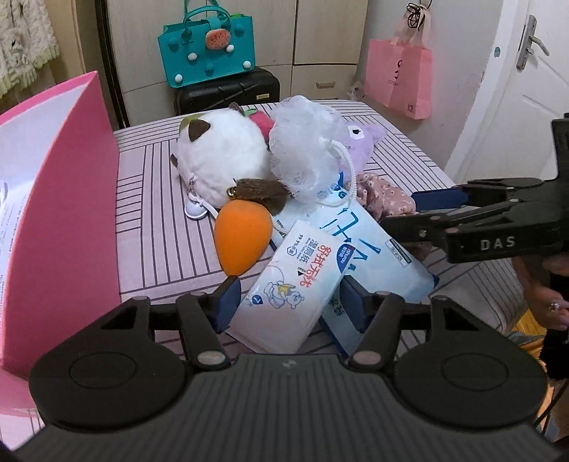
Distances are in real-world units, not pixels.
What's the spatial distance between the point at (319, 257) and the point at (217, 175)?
The direct distance between the point at (319, 257) and the point at (217, 175) works out to 3.5 inches.
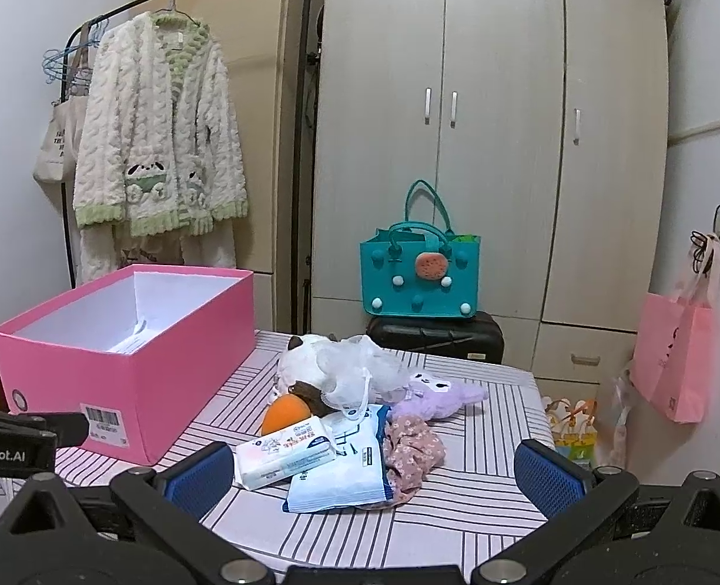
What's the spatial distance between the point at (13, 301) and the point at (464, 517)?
The direct distance between the point at (13, 301) and the point at (464, 517) works out to 61.4 inches.
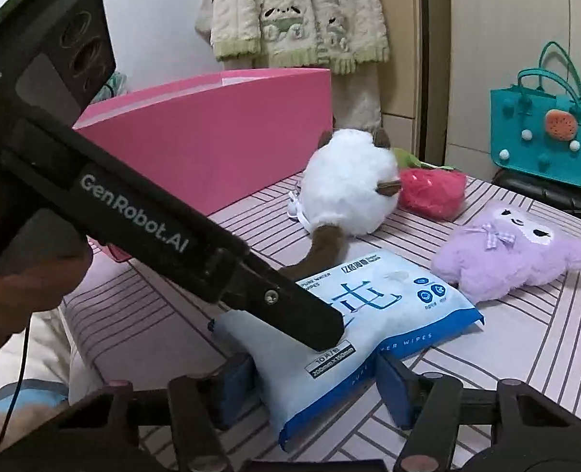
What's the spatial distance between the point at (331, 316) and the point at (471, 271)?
The direct distance between the point at (331, 316) and the point at (471, 271) works out to 4.0 inches.
